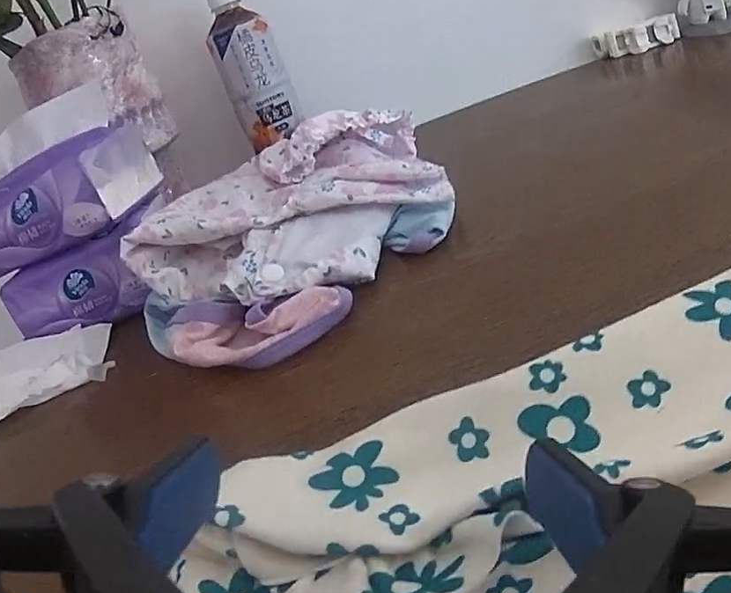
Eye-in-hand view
<question>Distance of the point at [715, 238] from the lens, in millimetres?</question>
<answer>Approx. 297 mm.</answer>
<question>please estimate depth for the point at [724, 173]
I need it in millimetres.</question>
<answer>Approx. 353 mm.</answer>
<question>Who's closer to the camera, the point at [713, 267] or the point at [425, 252]?</question>
<answer>The point at [713, 267].</answer>
<question>What's the distance to the point at [623, 66] from the camera position, in millimetres?</question>
<answer>Approx. 635 mm.</answer>
